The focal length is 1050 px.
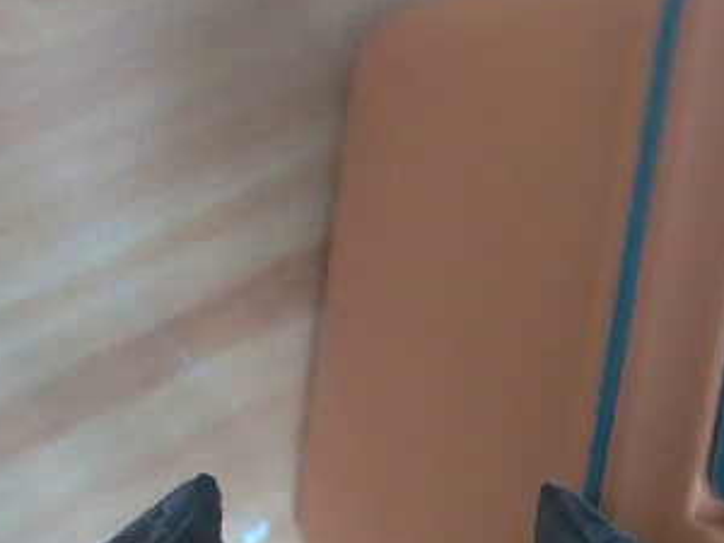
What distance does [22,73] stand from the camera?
0.228 m

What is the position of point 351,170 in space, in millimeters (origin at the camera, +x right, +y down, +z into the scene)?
(-2, -23, 243)

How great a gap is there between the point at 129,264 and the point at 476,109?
94 mm

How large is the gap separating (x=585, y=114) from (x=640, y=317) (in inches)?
1.38

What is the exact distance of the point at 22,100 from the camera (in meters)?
0.229

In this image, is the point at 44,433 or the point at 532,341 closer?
the point at 532,341

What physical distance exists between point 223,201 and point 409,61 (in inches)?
2.26

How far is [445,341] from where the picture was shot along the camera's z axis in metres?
0.192

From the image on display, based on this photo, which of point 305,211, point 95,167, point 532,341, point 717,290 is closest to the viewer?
point 717,290

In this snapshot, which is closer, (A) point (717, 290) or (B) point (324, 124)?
(A) point (717, 290)

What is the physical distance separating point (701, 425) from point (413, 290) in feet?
0.287

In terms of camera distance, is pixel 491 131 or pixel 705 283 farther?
pixel 491 131

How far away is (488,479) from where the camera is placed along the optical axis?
0.171m

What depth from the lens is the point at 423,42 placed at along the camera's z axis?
21.4cm

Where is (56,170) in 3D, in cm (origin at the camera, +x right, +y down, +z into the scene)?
(-6.7, -2.2, 23.3)

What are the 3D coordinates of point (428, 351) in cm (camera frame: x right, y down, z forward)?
(1.3, 1.5, 19.7)

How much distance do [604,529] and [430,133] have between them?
10.4 cm

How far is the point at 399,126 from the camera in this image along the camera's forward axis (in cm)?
21.9

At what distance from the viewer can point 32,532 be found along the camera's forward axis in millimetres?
239

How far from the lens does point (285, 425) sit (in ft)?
0.855

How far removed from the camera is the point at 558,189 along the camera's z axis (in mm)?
161

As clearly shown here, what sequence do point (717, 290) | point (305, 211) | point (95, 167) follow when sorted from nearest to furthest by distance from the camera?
point (717, 290), point (95, 167), point (305, 211)

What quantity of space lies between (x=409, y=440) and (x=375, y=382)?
0.81 inches
